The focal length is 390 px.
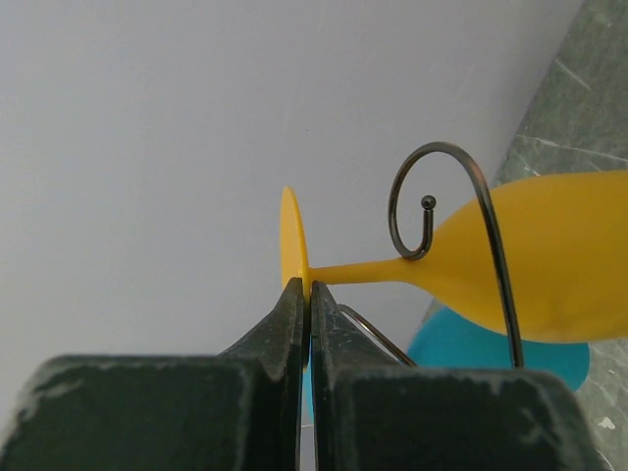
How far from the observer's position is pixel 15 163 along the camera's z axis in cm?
33.9

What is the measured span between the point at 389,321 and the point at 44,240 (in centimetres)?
48.3

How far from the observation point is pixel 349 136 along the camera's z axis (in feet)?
1.403

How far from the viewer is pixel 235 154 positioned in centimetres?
39.7

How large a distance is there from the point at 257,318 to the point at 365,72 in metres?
0.339

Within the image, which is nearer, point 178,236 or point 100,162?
point 100,162

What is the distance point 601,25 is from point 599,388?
382 millimetres

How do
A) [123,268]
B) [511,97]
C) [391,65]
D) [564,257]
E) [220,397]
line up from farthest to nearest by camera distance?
[511,97], [123,268], [391,65], [564,257], [220,397]

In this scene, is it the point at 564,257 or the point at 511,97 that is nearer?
the point at 564,257

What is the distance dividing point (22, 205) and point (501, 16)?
52.1cm

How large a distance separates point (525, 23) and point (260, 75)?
0.987 ft

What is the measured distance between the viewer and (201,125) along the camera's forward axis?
1.212ft

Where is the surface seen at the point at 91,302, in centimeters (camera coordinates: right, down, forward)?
(-25.3, 7.4, 43.6)

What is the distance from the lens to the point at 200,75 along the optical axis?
0.345m

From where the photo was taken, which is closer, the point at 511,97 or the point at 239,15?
the point at 239,15

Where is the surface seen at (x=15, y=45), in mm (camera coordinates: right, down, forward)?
(-232, -150, 296)

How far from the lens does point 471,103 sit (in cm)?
45.4

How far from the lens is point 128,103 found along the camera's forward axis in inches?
13.42

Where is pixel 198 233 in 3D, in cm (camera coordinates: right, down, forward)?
(-12.8, -0.6, 43.1)

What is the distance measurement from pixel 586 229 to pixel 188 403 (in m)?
0.165

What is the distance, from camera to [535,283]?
0.490ft

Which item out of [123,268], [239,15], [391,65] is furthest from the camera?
[123,268]

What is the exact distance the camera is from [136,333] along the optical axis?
1.568ft
